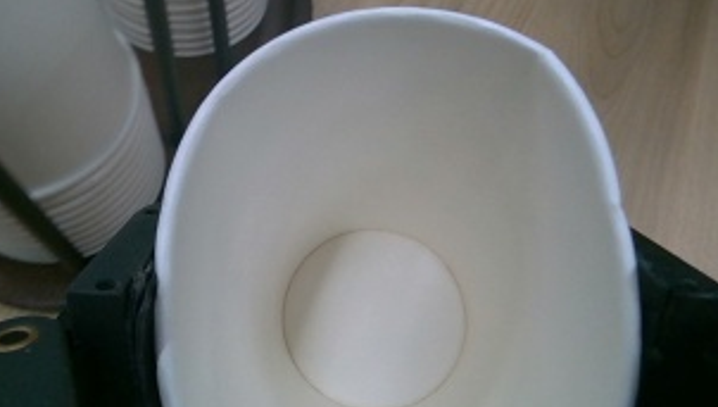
At what distance from the camera does the cup at pixel (381,332) appear?
A) 10.1 cm
B) 14.5 cm

B)

Please compare the spot at pixel (174,98) and the spot at pixel (250,284) and say which is nearer to the camera.
A) the spot at pixel (174,98)
B) the spot at pixel (250,284)

B)

Quick one: depth of the spot at pixel (654,8)?
A) 97.5 cm
B) 54.5 cm
C) 30.5 cm

C)

how much further back is the spot at pixel (295,310) compared to the spot at pixel (376,86)
A) 2.5 cm
B) 24.1 cm
C) 5.4 cm
D) 11.4 cm

C)

